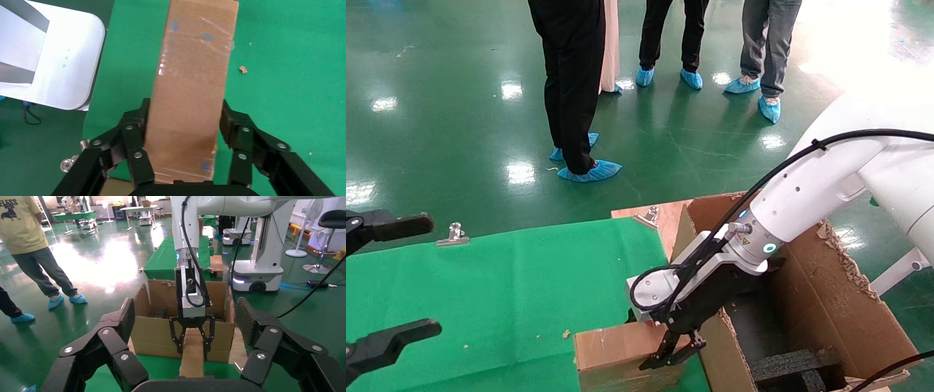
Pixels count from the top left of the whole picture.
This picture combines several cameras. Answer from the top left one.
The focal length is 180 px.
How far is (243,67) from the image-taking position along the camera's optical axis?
36.2cm

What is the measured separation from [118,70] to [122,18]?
0.12m

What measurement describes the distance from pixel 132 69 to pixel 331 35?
414 mm

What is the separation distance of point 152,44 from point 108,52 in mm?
105

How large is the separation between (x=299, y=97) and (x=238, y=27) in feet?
0.61

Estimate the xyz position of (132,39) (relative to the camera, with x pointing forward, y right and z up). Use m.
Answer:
(0.399, -0.093, 0.135)

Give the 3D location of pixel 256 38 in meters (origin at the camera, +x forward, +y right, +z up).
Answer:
(0.367, 0.171, 0.127)

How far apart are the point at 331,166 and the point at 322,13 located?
30.4cm

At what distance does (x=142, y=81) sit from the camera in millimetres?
387

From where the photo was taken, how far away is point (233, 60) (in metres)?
0.37

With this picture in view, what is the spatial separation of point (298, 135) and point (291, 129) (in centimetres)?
1.7

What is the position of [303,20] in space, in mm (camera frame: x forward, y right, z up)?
(361, 265, 164)

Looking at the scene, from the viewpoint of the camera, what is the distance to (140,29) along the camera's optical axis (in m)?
0.40

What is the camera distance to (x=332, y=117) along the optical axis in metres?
0.34

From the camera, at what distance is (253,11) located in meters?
0.37

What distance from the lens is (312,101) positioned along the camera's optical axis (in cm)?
34.5

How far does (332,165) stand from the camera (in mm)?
331

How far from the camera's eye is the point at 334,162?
0.33 metres
